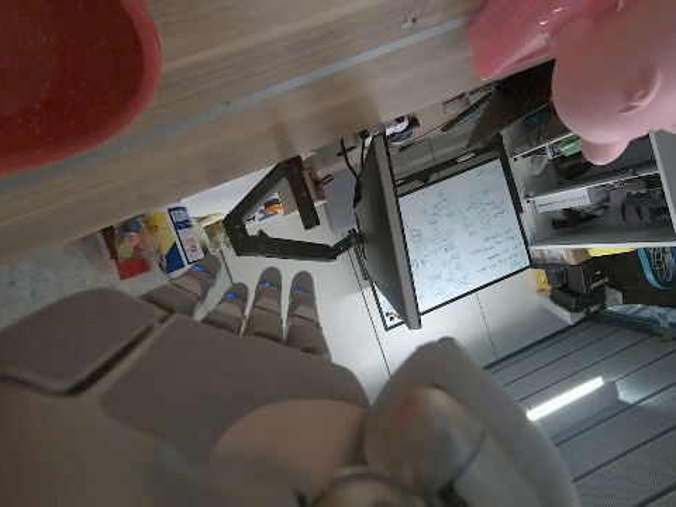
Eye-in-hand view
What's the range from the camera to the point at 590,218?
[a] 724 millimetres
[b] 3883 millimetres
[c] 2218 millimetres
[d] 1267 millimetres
c
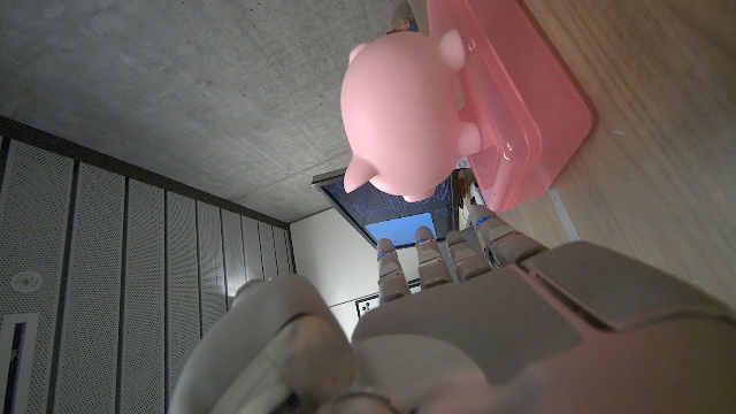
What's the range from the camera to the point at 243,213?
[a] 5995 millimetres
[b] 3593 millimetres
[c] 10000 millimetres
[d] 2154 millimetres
d
